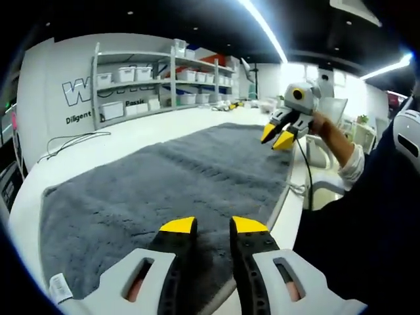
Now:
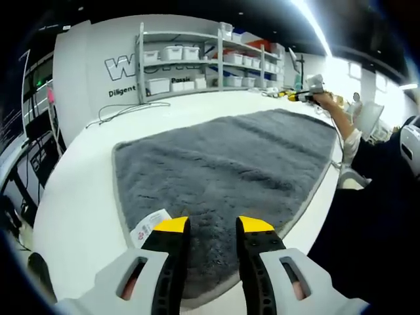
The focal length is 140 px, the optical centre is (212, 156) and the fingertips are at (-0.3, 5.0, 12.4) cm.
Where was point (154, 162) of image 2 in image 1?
[64, 214]
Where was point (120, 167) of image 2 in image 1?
[43, 217]
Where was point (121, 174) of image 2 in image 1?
[42, 227]
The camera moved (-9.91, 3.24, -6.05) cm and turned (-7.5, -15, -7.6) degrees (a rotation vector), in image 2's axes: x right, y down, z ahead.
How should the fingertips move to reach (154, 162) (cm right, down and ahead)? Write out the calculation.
Same point in image 1: (64, 214)
Lens distortion: too large to triangulate
Depth ≈ 22.6 cm
Right of the camera ≈ -10.1 cm
Down from the camera ≈ 1.0 cm
Offset = (right, down, depth) - fingertips = (-10.1, 1.0, 22.6) - (-0.3, 5.0, 12.4) = (-9.8, -4.0, 10.2) cm
Between the fingers? no
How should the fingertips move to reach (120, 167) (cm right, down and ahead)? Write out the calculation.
Same point in image 1: (43, 217)
Lens distortion: too large to triangulate
Depth ≈ 21.3 cm
Right of the camera ≈ -16.8 cm
Down from the camera ≈ 1.9 cm
Offset = (right, down, depth) - fingertips = (-16.8, 1.9, 21.3) - (-0.3, 5.0, 12.4) = (-16.5, -3.1, 8.9) cm
Between the fingers? no
